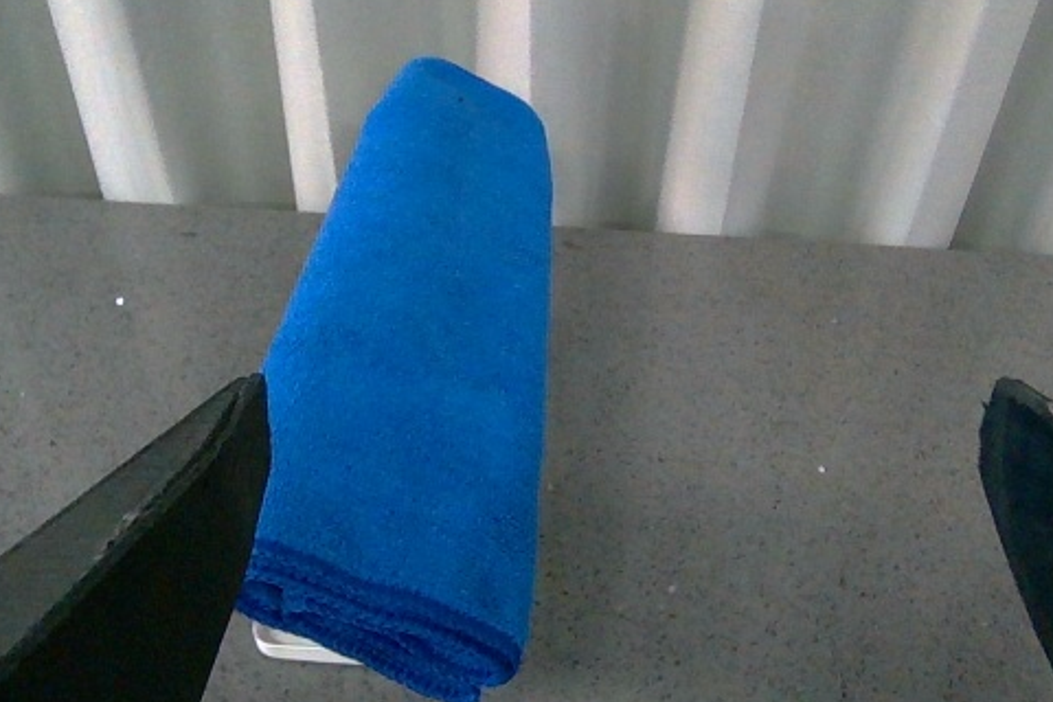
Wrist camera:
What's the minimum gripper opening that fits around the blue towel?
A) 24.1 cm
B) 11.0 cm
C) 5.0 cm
B
